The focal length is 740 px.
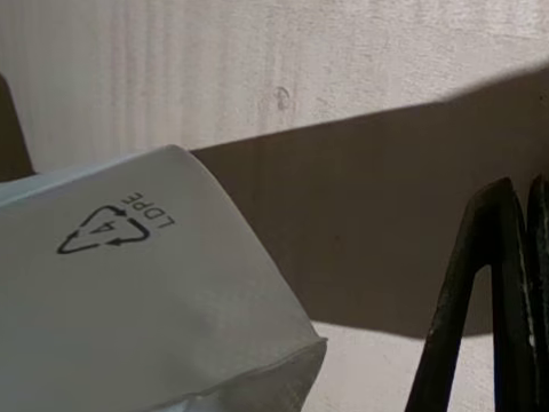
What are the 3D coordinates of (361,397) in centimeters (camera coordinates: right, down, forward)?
(2.1, 4.6, 17.5)

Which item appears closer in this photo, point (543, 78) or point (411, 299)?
point (543, 78)

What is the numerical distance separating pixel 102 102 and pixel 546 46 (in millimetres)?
167

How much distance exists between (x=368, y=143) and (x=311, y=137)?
0.019 metres

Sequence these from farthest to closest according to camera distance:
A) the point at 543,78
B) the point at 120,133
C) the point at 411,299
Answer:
the point at 120,133, the point at 411,299, the point at 543,78

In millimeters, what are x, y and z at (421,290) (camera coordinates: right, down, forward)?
(30, 17, 149)

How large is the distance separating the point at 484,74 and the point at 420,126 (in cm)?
1.9

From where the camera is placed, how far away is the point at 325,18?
15.5 cm

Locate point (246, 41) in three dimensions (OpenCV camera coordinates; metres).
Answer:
(-0.006, -0.038, 0.180)

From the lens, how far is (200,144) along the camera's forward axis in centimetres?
20.8

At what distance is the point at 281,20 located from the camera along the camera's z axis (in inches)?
6.59

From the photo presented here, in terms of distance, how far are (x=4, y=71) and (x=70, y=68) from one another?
2.39 inches

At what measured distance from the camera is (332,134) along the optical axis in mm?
162

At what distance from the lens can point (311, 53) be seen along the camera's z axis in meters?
0.161

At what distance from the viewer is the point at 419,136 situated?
14.0cm

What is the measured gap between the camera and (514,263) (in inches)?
3.97

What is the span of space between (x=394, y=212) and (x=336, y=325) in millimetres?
38

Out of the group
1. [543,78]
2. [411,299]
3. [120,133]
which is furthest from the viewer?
[120,133]

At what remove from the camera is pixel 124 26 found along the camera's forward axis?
22.7cm

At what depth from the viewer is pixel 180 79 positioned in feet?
0.683
